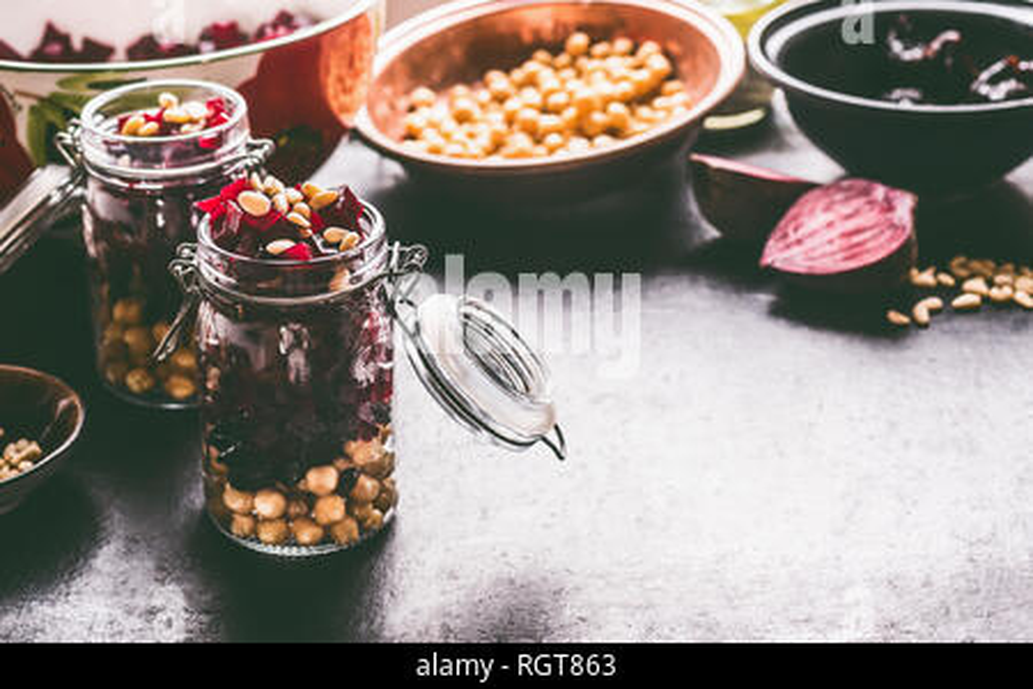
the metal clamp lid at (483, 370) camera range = 30.6 inches
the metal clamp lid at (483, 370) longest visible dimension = 3.3 inches
